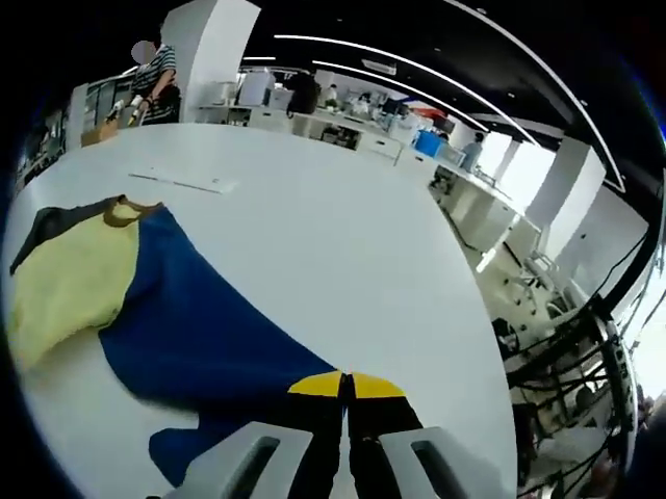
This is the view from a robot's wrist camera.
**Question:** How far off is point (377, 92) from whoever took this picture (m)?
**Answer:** about 4.16 m

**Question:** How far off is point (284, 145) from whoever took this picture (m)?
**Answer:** about 0.60 m

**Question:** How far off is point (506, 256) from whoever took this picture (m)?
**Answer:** about 2.74 m

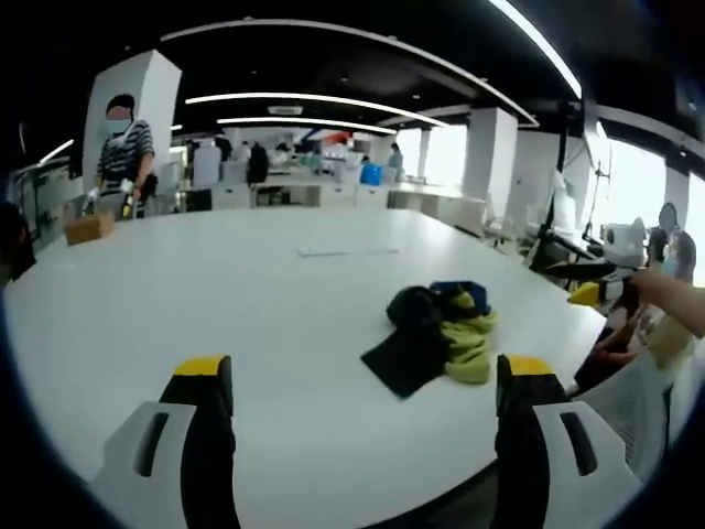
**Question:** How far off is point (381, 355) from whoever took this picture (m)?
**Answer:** about 0.31 m

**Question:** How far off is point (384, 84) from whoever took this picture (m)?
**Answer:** about 3.41 m

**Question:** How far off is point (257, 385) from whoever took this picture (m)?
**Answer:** about 0.24 m

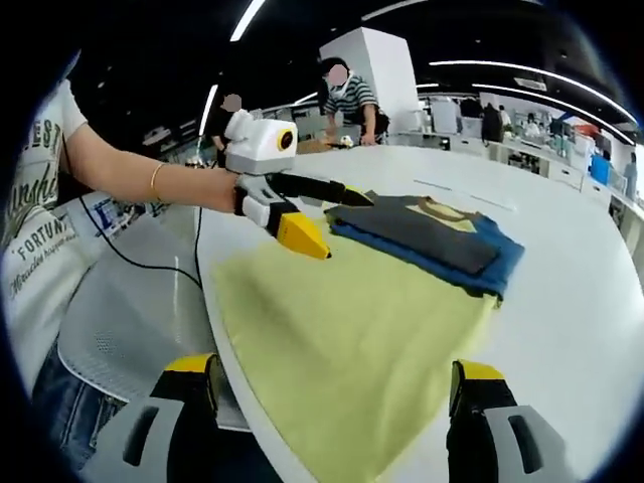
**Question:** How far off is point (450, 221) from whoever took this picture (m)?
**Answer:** about 0.33 m

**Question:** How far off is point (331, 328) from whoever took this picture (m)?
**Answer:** about 0.21 m

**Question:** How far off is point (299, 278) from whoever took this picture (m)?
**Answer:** about 0.29 m

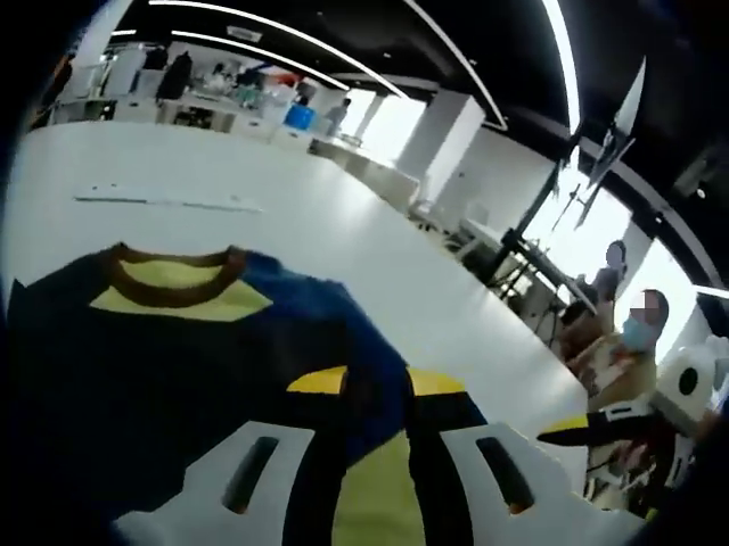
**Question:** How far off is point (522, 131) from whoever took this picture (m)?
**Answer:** about 3.25 m

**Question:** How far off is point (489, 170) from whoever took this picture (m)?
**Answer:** about 3.84 m

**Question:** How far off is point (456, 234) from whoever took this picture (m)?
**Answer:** about 2.28 m

